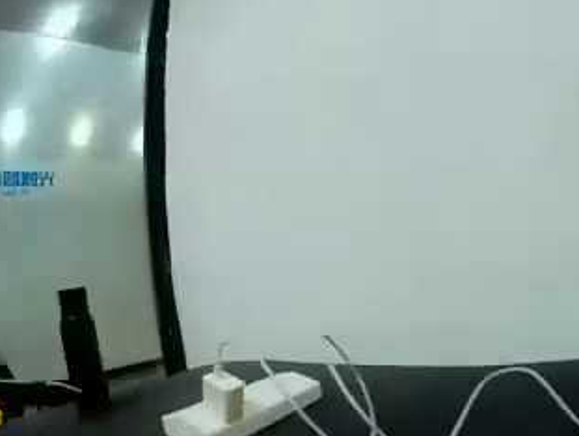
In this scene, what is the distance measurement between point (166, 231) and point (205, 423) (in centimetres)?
80.3

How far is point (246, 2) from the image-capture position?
3.172 ft

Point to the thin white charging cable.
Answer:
[457, 427]

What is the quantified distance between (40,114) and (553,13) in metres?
1.187

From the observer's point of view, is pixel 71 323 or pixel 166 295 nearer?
pixel 71 323

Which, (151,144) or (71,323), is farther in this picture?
(151,144)

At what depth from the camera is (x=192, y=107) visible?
1079 millimetres

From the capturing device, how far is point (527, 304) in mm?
502

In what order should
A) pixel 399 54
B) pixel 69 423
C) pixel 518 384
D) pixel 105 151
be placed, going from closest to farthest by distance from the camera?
pixel 518 384 < pixel 69 423 < pixel 399 54 < pixel 105 151

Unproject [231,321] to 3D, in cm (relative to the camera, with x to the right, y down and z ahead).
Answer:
(-14.6, 24.9, 93.6)

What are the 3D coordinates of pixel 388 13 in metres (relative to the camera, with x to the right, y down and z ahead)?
(0.175, -0.413, 0.689)

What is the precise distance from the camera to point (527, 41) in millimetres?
513

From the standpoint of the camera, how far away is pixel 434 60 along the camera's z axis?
2.049 feet

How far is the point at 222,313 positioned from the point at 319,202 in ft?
1.307

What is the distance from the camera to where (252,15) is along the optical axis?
0.946 meters

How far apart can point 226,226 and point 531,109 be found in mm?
711

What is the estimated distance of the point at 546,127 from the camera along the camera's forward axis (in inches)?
19.53

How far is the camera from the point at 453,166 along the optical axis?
0.598 m
